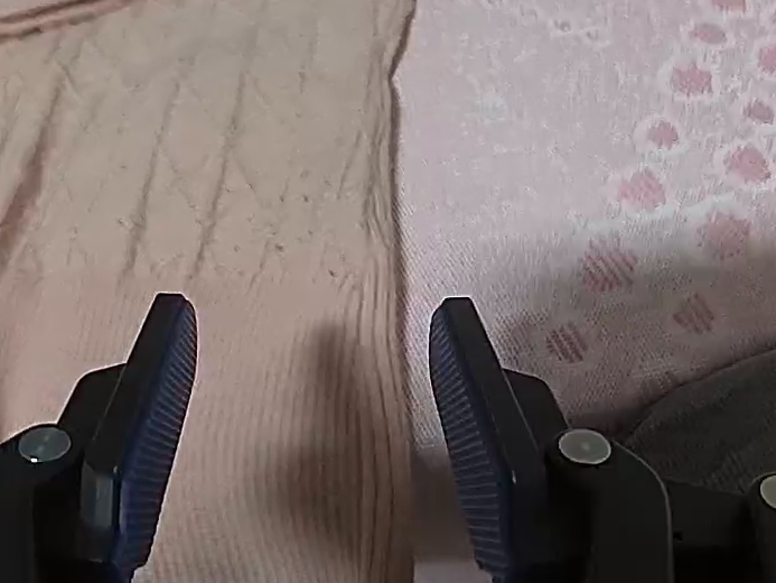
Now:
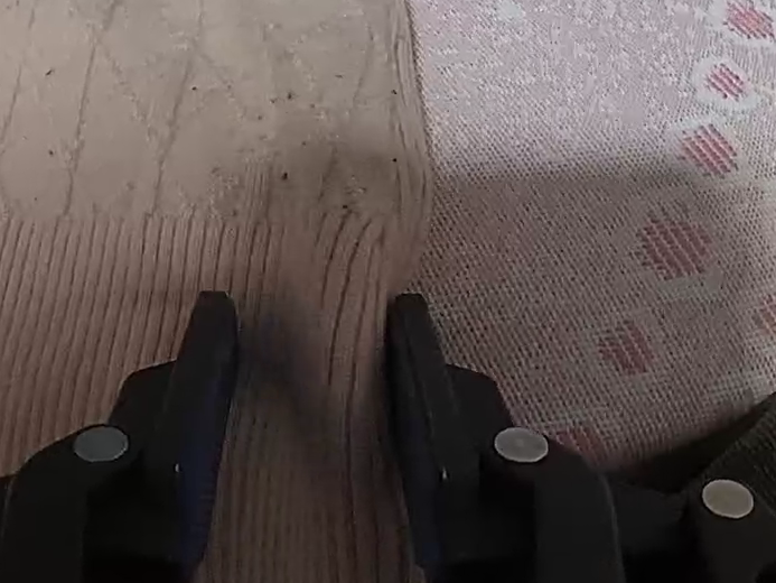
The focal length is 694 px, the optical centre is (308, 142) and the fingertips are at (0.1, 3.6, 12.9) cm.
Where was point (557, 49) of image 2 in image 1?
[526, 125]
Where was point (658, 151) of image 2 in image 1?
[600, 195]
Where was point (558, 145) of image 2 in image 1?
[520, 198]
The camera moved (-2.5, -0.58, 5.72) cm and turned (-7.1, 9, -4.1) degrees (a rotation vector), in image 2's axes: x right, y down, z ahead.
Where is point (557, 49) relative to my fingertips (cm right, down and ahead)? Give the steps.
Match in image 1: (526, 125)
Lens distortion: small
Corrected for the turn = (526, 125) rotated by (7.1, -9, 4.1) degrees = (416, 52)
Parallax in x = 416 - 557 = -141 px
Pixels from centre = 416 - 308 = 108 px
Depth = (focal length × move right - pixels from centre × move ahead) / parallax = (694 × (-2.5) - 108 × 5.72) / (-141) = (-1735 - 617.76) / (-141) = -2352.76 / (-141) = 16.7 cm
Right of the camera ≈ 6.3 cm
Down from the camera ≈ -2.4 cm
Offset = (right, down, depth) - fingertips = (6.3, -2.4, 16.7) - (0.1, 3.6, 12.9) = (6.2, -6.0, 3.8) cm
If I closed now, would that point be between the fingertips? no
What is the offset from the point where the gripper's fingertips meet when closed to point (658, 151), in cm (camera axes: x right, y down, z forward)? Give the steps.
Match in image 1: (600, 195)
Lens distortion: large, but it has little effect on this depth
Corrected for the turn = (600, 195) rotated by (7.1, -9, 4.1) degrees = (477, 124)
Parallax in x = 477 - 658 = -181 px
Pixels from centre = 477 - 308 = 169 px
Depth = (focal length × move right - pixels from centre × move ahead) / parallax = (694 × (-2.5) - 169 × 5.72) / (-181) = (-1735 - 966.68) / (-181) = -2701.68 / (-181) = 14.9 cm
Right of the camera ≈ 8.2 cm
Down from the camera ≈ 0.2 cm
Offset = (right, down, depth) - fingertips = (8.2, 0.2, 14.9) - (0.1, 3.6, 12.9) = (8.1, -3.4, 2.0) cm
If I closed now, would that point be between the fingertips? no
